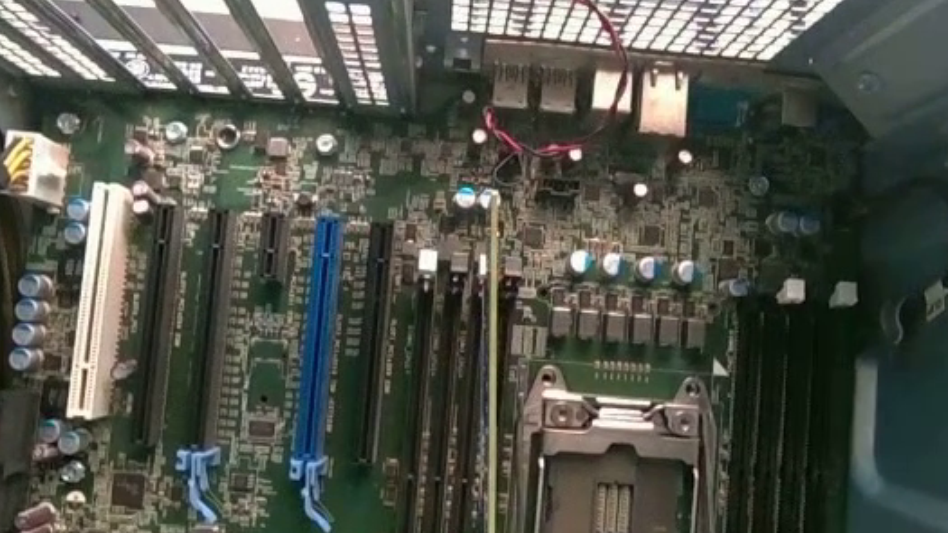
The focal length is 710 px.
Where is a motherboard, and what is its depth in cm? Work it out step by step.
Pixel: (333, 349)
Opposite edges: (45, 406), (734, 394)
Apparent size = √((734 - 45)² + (406 - 394)²) = 689 px
Real size ≈ 26.2 cm
Distance = focal length × real size / apparent size = 710 × 26.2 / 689 = 27.0 cm
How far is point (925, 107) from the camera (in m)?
0.208
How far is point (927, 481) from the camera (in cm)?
23.7
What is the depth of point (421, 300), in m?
0.270
